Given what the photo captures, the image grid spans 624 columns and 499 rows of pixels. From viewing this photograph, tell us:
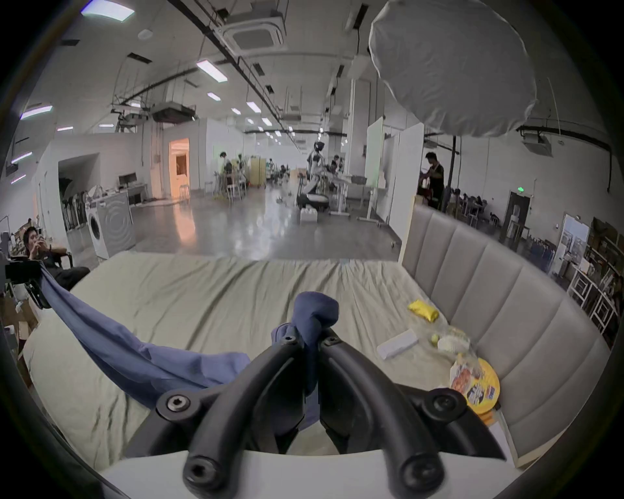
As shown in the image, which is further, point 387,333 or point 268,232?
point 268,232

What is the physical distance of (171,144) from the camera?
502.3cm

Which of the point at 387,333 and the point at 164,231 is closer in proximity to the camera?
the point at 387,333

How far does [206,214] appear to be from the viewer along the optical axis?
3.704 m

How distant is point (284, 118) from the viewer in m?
6.026

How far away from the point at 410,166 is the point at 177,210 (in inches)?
214.62

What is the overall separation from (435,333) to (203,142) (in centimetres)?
761.7

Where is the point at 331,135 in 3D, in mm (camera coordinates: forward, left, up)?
(5969, -733, 4233)

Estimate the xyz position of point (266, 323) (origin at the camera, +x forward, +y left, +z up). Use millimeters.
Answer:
(567, 150, -242)

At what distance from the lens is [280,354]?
0.256 feet

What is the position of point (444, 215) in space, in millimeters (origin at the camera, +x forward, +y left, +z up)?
(641, -555, 143)

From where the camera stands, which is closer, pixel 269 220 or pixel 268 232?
pixel 268 232

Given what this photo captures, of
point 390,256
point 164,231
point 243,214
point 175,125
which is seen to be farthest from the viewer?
point 175,125

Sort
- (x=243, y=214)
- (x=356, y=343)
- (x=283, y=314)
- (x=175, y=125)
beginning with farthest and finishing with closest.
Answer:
(x=175, y=125) > (x=243, y=214) > (x=283, y=314) > (x=356, y=343)

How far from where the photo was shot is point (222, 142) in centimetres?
588.6

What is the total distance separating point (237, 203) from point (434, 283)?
4.870m

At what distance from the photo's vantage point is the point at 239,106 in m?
5.385

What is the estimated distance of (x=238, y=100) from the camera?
5.121m

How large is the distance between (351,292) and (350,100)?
6249 mm

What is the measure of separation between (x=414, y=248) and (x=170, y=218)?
470.8cm

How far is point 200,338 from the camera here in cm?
46.5

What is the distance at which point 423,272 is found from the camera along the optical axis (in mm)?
745

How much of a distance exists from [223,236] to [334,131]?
5.892 metres
